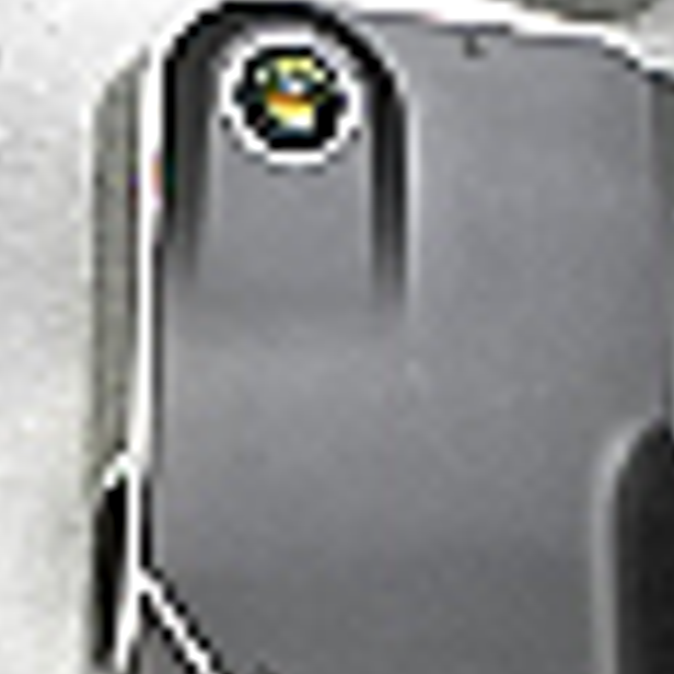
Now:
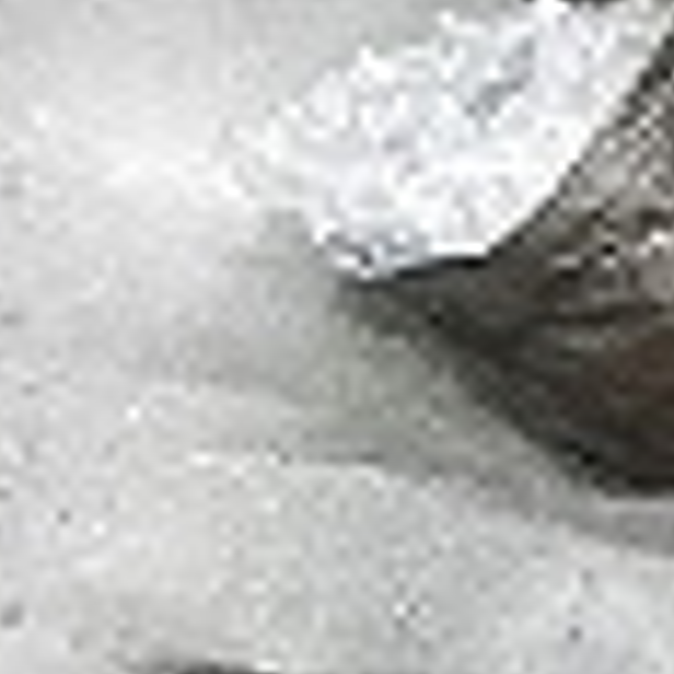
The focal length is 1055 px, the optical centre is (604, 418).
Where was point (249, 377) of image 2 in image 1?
out of view
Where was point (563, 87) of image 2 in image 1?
out of view
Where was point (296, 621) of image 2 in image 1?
hidden
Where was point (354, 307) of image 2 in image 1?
out of view
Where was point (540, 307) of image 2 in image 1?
out of view
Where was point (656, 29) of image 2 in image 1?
out of view
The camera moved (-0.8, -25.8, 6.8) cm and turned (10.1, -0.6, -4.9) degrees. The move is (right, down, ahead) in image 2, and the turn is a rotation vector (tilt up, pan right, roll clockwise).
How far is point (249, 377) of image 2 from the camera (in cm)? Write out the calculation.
Match in image 1: out of view, so can't triangulate
Depth ≈ 69.5 cm
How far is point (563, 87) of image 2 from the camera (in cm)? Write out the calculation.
Match in image 1: out of view, so can't triangulate
Depth ≈ 59.9 cm
